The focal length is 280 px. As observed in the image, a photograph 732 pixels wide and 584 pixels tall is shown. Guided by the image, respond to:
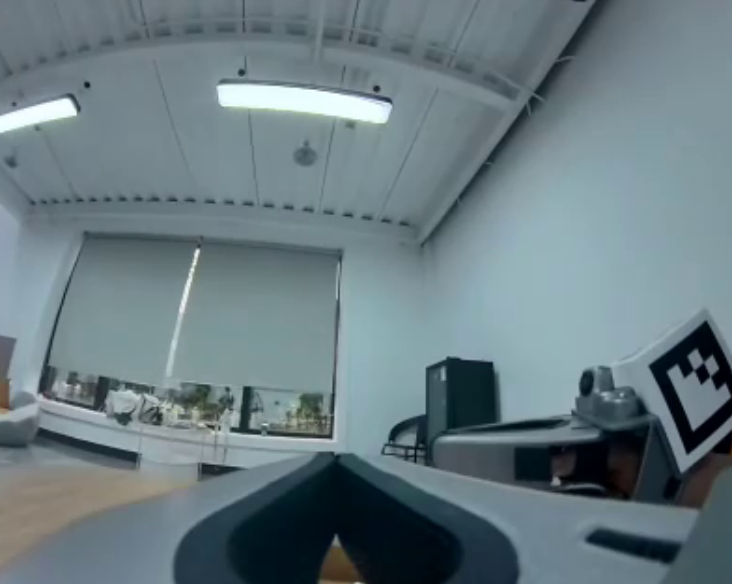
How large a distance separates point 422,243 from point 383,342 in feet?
4.876

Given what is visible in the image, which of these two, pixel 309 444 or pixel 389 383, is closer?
pixel 309 444

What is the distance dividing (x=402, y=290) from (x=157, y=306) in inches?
114.34

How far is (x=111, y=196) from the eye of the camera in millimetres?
2672

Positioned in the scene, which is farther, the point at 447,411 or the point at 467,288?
the point at 467,288

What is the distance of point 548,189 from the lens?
1815 millimetres

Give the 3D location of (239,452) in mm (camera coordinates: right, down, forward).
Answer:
(-1136, 1468, 2166)

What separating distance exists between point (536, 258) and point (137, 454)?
378.0 cm

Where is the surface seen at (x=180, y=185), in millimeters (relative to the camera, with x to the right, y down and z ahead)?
(-2087, -1273, 2751)

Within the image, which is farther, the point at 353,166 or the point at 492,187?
the point at 353,166

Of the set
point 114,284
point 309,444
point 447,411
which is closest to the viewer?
point 447,411

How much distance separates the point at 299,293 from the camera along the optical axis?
3.208 m

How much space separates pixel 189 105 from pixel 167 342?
93.49 inches

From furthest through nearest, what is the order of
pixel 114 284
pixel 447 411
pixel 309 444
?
1. pixel 114 284
2. pixel 309 444
3. pixel 447 411

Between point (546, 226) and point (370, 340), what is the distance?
2.019 m

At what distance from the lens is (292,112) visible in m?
2.149

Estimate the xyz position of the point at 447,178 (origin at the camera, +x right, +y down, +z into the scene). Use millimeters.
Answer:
(866, -1207, 2888)

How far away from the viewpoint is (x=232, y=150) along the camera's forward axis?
2426mm

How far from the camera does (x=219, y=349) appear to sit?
2721 millimetres

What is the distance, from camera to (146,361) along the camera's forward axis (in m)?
2.452

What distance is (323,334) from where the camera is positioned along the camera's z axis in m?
3.087

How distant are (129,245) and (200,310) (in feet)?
4.689

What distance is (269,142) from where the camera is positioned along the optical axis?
94.70 inches
